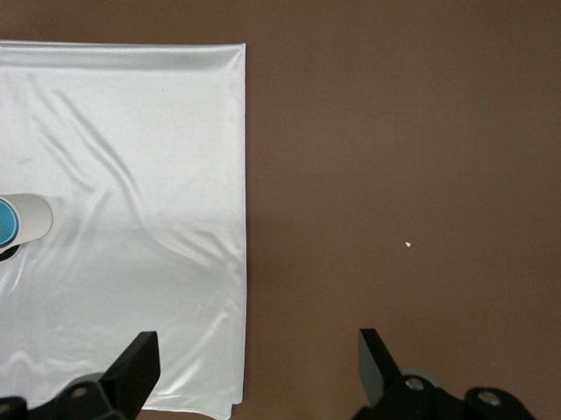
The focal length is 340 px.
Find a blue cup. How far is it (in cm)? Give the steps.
Pixel: (9, 218)
Edges: (9, 205), (9, 243)
Apparent size = 243 − 205 = 38 px
True size ≈ 6.2 cm
Distance = focal length × true size / apparent size = 340 × 6.2 / 38 = 55.5 cm
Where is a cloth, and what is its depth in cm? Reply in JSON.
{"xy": [125, 135], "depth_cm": 61.1}
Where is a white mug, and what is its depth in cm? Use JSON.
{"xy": [26, 214], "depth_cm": 56.7}
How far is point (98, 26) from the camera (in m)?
0.591
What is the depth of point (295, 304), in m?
0.648
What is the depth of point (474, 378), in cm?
66.1
